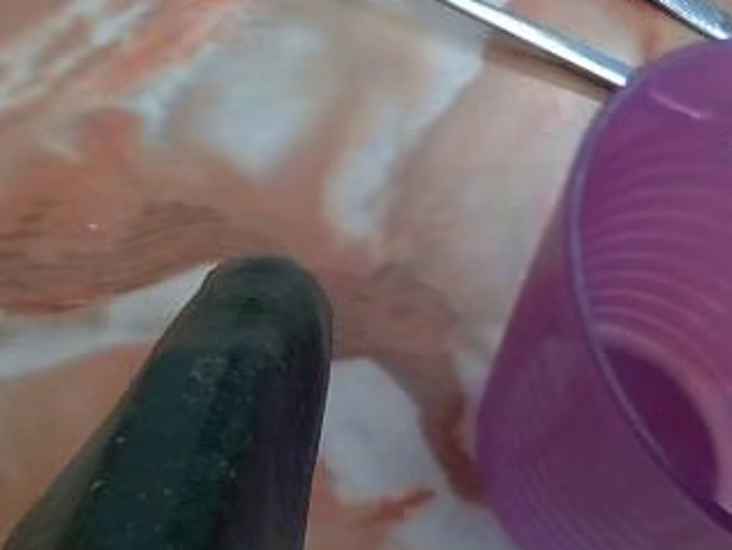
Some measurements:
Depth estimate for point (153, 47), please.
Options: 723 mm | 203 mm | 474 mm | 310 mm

203 mm

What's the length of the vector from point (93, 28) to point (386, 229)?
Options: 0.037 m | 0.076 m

0.076 m

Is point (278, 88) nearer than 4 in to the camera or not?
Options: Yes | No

No

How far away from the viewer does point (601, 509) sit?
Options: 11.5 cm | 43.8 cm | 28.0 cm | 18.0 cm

11.5 cm

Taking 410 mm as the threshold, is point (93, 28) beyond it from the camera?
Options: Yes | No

No

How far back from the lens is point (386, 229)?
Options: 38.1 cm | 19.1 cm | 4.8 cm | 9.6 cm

19.1 cm

